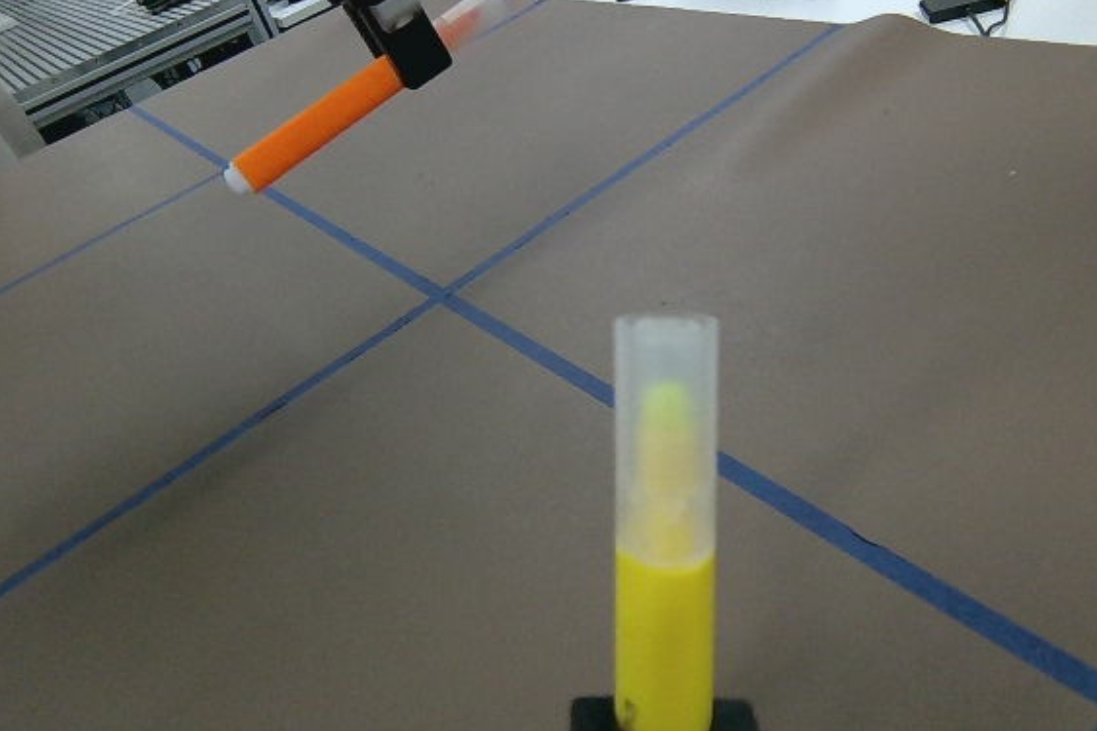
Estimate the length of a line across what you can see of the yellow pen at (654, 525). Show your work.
Actual size: about 1.5 cm
Edges: (616, 525), (714, 525)
Apparent size = 714 - 616 = 98 px
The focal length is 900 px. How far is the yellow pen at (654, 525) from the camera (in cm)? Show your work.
Depth = focal length * actual size / apparent size = 900 * 1.5 / 98 = 13.8 cm
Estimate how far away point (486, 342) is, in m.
0.502
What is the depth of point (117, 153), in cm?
100.3
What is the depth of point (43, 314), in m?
0.704
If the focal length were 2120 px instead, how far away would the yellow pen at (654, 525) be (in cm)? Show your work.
Depth = focal length * actual size / apparent size = 2120 * 1.5 / 98 = 32.4 cm
